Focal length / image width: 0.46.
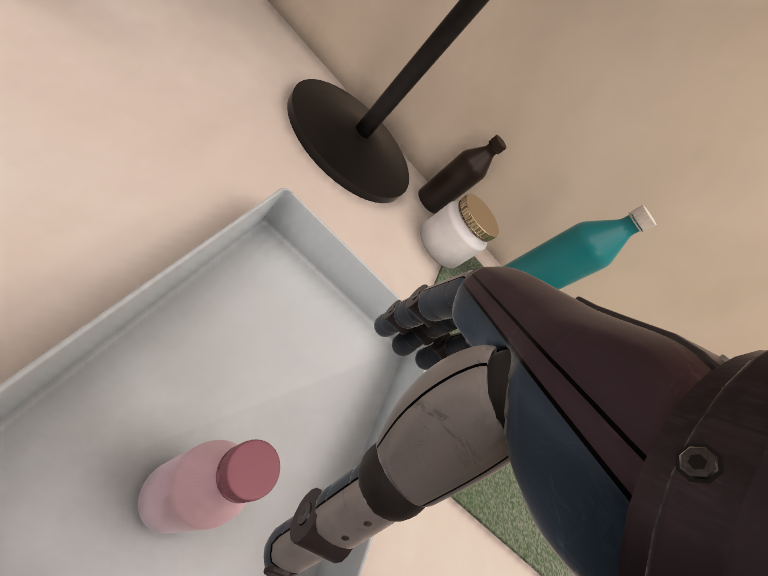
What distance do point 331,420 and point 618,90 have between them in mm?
635

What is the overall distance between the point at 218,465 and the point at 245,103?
1.547 ft

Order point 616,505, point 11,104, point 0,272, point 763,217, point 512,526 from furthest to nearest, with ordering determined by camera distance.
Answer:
point 763,217 > point 512,526 > point 11,104 > point 0,272 > point 616,505

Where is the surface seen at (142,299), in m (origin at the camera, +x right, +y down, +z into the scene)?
(-0.170, 0.008, 0.258)

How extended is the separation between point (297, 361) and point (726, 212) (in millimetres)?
729

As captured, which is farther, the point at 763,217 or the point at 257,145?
the point at 763,217

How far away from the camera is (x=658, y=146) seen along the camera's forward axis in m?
0.589

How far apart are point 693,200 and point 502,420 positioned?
0.756 metres

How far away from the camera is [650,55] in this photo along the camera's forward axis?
53.0 cm

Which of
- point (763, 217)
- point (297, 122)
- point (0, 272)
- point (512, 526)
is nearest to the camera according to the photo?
point (0, 272)

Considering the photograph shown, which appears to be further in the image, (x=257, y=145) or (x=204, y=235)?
(x=257, y=145)

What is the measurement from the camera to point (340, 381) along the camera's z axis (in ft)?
1.256

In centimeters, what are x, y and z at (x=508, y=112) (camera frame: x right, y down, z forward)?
(21.5, -30.3, 63.2)

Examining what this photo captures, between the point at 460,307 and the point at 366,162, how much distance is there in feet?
1.711

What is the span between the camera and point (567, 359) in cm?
6.2

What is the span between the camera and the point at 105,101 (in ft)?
1.165

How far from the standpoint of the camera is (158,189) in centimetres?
35.0

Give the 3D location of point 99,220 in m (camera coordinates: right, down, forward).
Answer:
(-0.235, -0.056, 0.302)

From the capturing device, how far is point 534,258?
590mm

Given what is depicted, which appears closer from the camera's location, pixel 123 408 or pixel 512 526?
pixel 123 408

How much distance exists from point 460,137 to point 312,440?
58.3 centimetres

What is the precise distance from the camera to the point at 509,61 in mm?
590

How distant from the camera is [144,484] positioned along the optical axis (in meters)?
0.235
